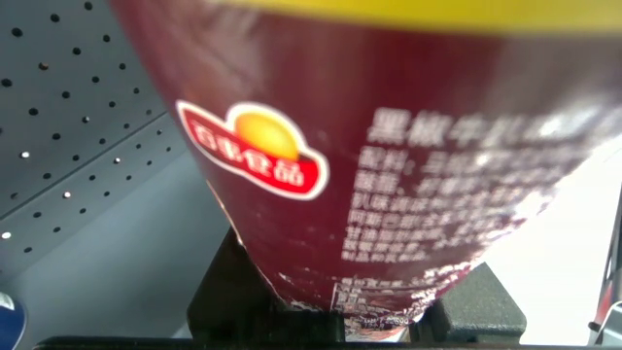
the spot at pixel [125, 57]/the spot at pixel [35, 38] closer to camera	The spot at pixel [35, 38].
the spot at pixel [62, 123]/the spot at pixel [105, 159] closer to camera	The spot at pixel [62, 123].
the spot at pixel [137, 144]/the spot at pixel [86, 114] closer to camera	The spot at pixel [86, 114].
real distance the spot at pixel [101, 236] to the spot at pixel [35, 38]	0.184 metres.
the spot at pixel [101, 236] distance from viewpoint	0.312 metres.
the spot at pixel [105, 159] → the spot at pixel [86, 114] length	0.046 metres.
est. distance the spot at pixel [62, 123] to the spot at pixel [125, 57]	0.072 metres.
